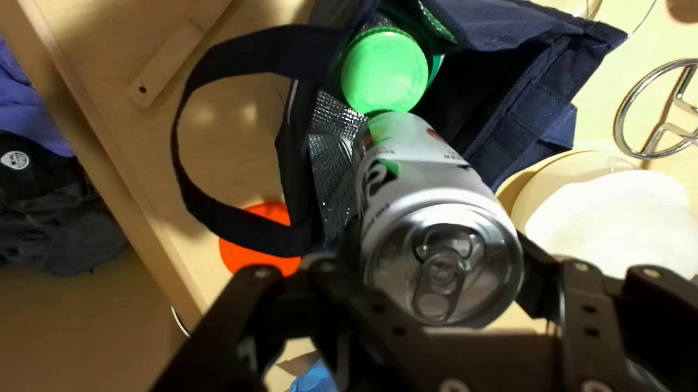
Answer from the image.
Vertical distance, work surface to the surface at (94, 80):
0 mm
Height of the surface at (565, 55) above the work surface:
227 mm
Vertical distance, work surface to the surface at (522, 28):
217 mm
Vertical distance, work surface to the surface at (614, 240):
106 mm
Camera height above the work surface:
457 mm
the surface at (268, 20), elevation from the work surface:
0 mm
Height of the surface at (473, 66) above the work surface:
147 mm
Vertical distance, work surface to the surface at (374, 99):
197 mm
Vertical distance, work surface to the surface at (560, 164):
17 mm
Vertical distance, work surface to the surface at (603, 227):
98 mm
